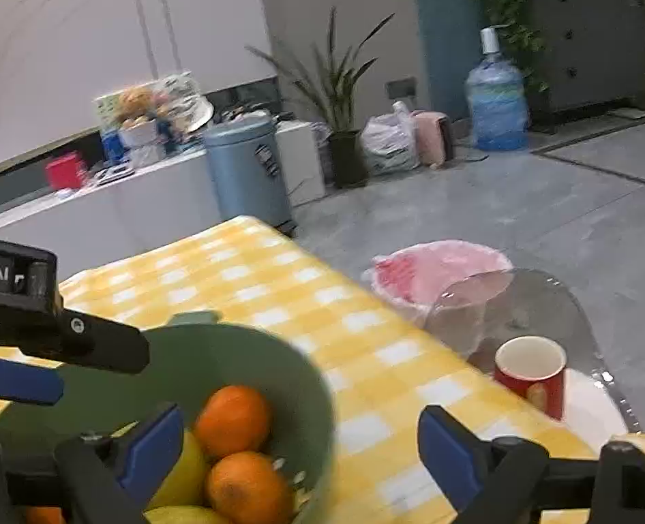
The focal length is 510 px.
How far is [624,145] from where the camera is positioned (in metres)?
2.115

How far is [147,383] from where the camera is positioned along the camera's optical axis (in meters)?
0.291

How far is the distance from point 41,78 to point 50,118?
0.163 m

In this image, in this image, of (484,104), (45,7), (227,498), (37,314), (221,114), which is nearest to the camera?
(37,314)

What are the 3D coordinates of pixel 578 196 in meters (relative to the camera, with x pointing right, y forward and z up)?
(0.909, 1.652, 0.241)

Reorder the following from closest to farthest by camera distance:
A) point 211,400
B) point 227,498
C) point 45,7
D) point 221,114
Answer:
point 227,498 < point 211,400 < point 45,7 < point 221,114

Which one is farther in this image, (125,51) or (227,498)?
(125,51)

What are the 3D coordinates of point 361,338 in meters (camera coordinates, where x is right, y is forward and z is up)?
(0.030, 0.395, -0.059)

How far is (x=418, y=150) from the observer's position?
83.96 inches

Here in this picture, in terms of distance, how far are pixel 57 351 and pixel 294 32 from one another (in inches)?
83.59

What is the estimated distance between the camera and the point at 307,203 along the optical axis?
199.6 centimetres

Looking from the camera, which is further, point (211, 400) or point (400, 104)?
point (400, 104)

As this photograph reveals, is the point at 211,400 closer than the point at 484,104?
Yes

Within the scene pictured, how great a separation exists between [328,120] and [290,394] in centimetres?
192.1

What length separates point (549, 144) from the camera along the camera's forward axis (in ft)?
7.390

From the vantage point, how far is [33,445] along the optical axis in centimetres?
24.8

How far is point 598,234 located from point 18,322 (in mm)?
1542

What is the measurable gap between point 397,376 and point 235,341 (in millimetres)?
124

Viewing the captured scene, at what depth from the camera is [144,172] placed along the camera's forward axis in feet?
5.532

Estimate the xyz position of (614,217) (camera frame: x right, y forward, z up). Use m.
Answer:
(0.940, 1.455, 0.156)

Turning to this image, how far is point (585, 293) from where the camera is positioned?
3.666 ft

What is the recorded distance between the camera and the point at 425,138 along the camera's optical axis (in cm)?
210.0

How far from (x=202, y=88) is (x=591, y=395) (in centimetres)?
180.3
